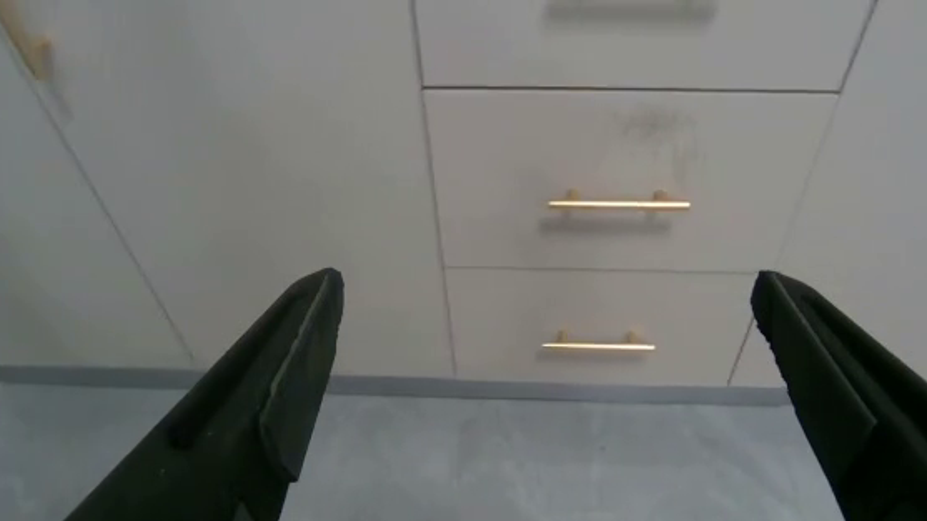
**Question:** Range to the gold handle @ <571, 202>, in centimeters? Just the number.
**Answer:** 63.1

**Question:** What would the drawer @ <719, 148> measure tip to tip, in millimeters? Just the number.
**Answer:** 417

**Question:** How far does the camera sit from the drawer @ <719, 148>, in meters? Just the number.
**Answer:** 0.587

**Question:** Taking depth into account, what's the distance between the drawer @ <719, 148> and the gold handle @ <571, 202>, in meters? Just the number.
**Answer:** 0.169

